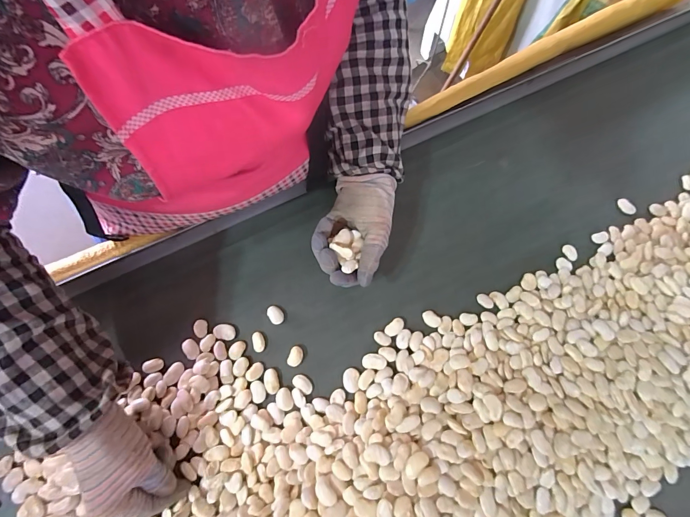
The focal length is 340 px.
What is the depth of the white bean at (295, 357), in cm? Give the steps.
Endpoints: (295, 345), (295, 367)
Physical size ~ 2.7 cm
Size in pixels = 367 - 345 = 22 px
Distance from the camera = focal length * physical size / size in pixels = 340 * 2.7 / 22 = 41.7 cm
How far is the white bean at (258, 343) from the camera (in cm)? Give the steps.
Endpoints: (257, 331), (260, 352)
Physical size ~ 2.7 cm
Size in pixels = sqrt((260 - 257)**2 + (352 - 331)**2) = 21 px
Distance from the camera = focal length * physical size / size in pixels = 340 * 2.7 / 21 = 43.7 cm
